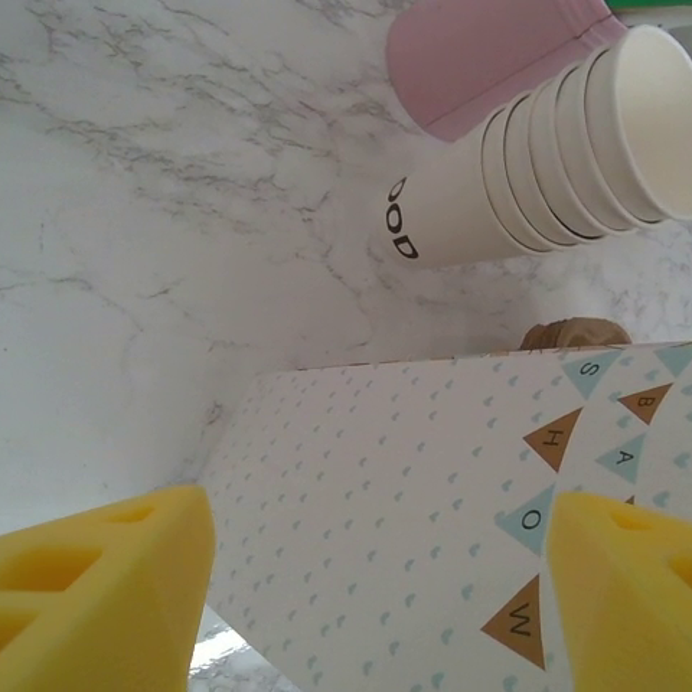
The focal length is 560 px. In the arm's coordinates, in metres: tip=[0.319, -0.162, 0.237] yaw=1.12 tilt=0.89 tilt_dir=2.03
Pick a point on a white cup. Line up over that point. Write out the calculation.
White cup: at (646, 100)
Going straight down, the gripper lands at: (111, 458)
Error right in the picture ≈ 0.166 m
Error up in the picture ≈ 0.158 m
Picture right, in the arm's axes = (cos(yaw), sin(yaw)) = (cos(1.12), sin(1.12)) = (0.436, 0.900)
Picture up, in the arm's axes = (-sin(yaw), cos(yaw)) = (-0.900, 0.436)
Move = error right * picture right + error up * picture up = 0.166 * (0.436, 0.900) + 0.158 * (-0.900, 0.436) = (-0.070, 0.218) m
Target = tip + move = (0.319, -0.162) + (-0.070, 0.218) = (0.249, 0.056) m
Length of the move = sqrt((-0.070)^2 + 0.218^2) = 0.229 m
Already lined up (within 0.02 m)? 0.229 >= 0.02, so no
